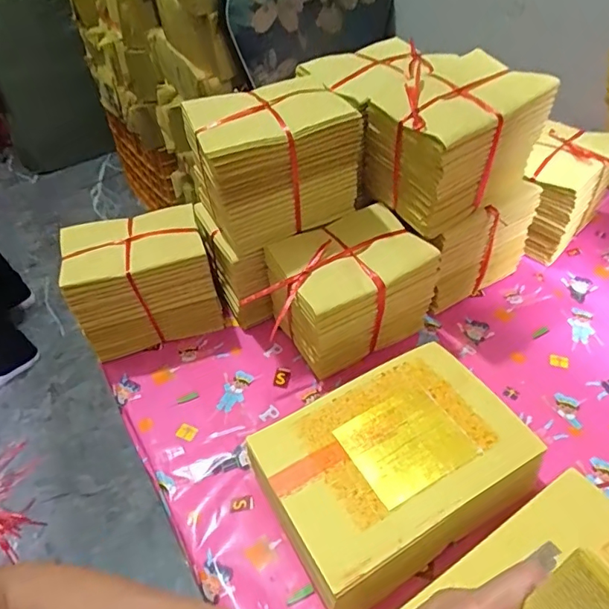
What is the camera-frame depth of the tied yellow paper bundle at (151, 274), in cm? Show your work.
Edges: (65, 300), (208, 260)
Actual size across the line of sight ≈ 19.0 cm
Size in pixels = sqrt((208 - 65)^2 + (300 - 260)^2) = 148 px
Focal length ≈ 490 px
Depth = focal length * actual size / size in pixels = 490 * 19.0 / 148 = 62.9 cm
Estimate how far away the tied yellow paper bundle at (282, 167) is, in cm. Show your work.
Edges: (194, 178), (363, 143)
Actual size across the line of sight ≈ 19.6 cm
Size in pixels = sqrt((363 - 194)^2 + (178 - 143)^2) = 173 px
Depth = focal length * actual size / size in pixels = 490 * 19.6 / 173 = 55.5 cm
